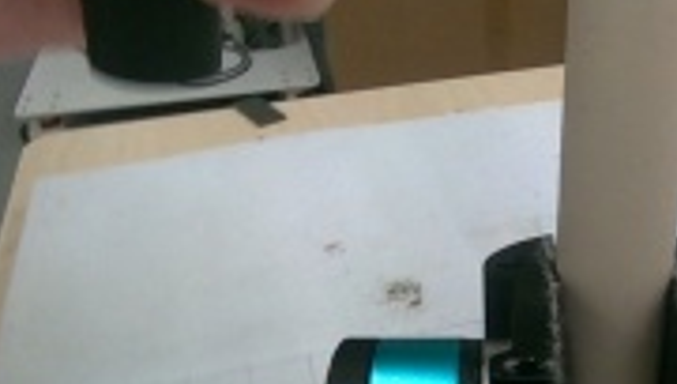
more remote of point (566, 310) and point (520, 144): Point (520, 144).
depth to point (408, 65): 177.2 cm.
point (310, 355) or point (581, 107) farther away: Point (310, 355).
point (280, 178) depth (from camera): 48.2 cm.
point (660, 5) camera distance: 8.0 cm.
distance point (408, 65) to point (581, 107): 170.8 cm.
